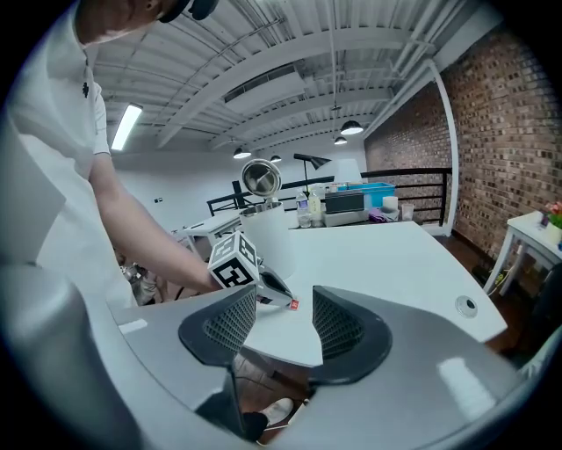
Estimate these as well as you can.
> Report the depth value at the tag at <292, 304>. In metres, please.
0.293 metres
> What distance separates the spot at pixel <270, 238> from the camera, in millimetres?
348 millimetres
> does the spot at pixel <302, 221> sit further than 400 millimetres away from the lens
yes
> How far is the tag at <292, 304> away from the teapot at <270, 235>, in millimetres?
185 millimetres
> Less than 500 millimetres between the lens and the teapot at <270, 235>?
yes
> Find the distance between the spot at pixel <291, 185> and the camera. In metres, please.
2.002 metres
